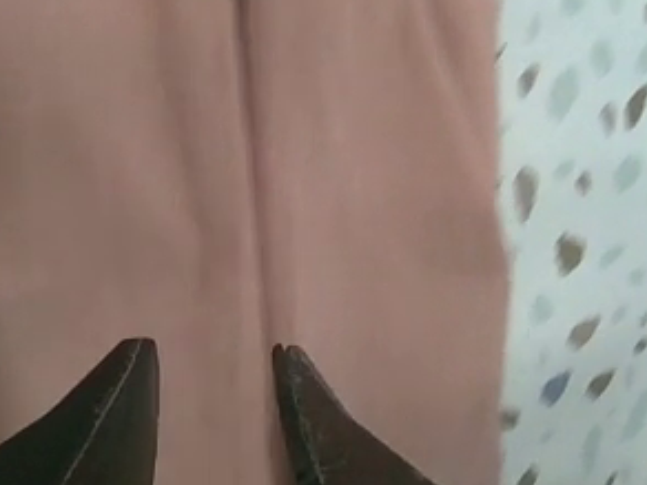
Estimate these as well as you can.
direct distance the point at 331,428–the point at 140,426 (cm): 3.4
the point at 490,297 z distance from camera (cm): 32.6
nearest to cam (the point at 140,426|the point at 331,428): point at 331,428
